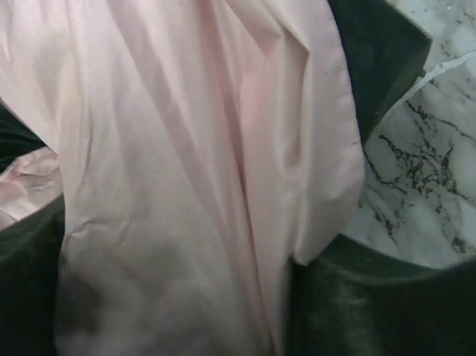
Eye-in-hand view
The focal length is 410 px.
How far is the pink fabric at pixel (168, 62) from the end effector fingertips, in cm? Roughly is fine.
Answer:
7
